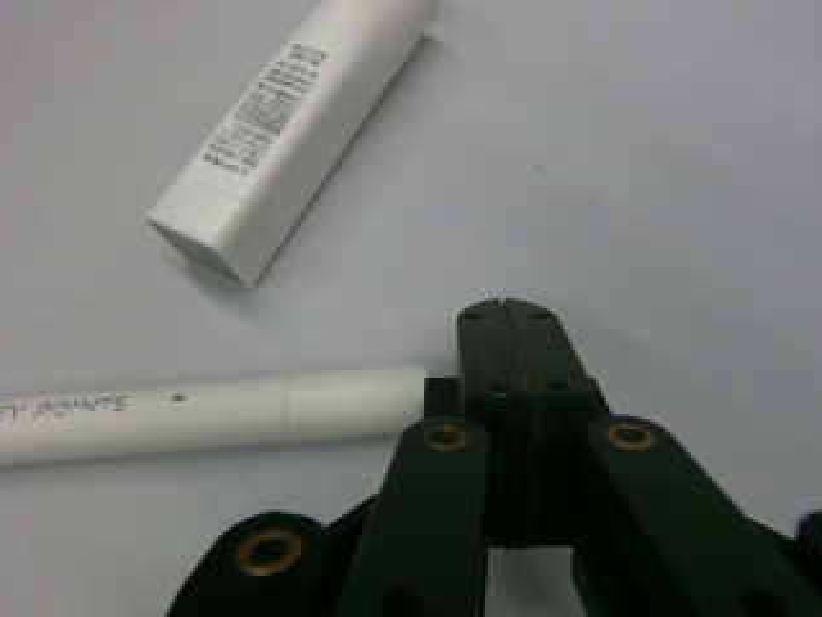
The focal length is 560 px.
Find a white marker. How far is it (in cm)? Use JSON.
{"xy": [350, 404], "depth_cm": 10.2}
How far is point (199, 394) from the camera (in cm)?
10.3
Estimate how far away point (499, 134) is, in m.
0.14
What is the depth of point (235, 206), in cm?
11.0
